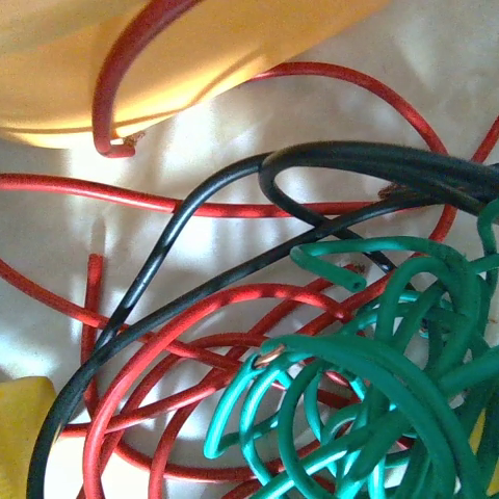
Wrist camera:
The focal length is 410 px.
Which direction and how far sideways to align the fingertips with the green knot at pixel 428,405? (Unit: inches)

1.0 to the right

